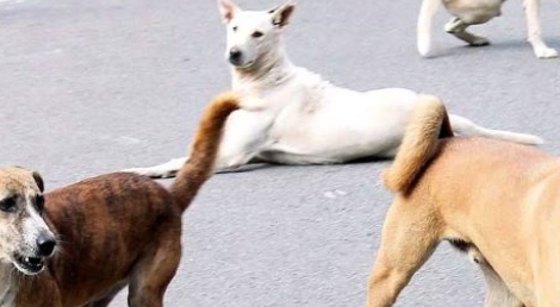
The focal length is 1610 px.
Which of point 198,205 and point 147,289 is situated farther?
point 198,205

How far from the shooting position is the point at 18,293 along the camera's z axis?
4615 mm

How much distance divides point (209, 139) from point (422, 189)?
804 millimetres

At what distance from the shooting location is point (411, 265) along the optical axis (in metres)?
5.10

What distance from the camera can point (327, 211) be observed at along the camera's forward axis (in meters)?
7.43

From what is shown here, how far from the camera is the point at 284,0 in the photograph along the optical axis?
39.3 feet

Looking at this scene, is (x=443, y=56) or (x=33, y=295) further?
(x=443, y=56)

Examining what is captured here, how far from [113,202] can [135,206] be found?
0.26ft

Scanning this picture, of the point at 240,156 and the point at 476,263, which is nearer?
the point at 476,263

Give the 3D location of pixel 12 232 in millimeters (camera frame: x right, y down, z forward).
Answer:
(-753, 223, 4498)

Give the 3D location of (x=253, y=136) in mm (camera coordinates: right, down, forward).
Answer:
(-135, -87, 8101)

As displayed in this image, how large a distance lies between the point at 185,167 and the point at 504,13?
21.6ft

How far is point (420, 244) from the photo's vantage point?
5.08 m

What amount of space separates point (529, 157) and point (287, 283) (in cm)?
169

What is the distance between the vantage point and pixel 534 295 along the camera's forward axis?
4769 mm

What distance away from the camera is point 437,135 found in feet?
17.1

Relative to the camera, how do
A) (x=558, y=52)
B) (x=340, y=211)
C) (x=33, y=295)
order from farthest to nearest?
(x=558, y=52)
(x=340, y=211)
(x=33, y=295)

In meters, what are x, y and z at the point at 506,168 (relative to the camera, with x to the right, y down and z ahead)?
(0.70, 0.05, 4.96)

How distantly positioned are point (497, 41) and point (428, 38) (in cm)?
71

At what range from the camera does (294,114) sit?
321 inches

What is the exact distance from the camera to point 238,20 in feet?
27.3

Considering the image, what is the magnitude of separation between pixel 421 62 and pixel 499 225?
5.38 meters

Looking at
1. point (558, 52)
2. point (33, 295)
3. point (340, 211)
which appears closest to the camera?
point (33, 295)
